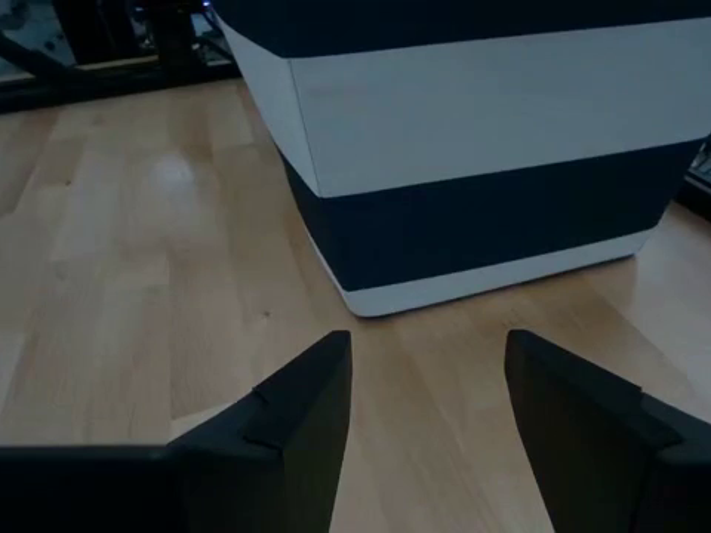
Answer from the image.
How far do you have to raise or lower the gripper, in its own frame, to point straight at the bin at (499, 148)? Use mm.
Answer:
It's 29 mm up.
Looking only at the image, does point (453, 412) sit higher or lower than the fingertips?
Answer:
In the image, point (453, 412) appears lower than the fingertips.
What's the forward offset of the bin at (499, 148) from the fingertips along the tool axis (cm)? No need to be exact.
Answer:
About 15 cm.
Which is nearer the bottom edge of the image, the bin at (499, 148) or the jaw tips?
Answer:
The jaw tips are nearer the bottom of the image than the bin at (499, 148).
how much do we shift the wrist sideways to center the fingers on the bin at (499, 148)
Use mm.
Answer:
It's 47 mm right.
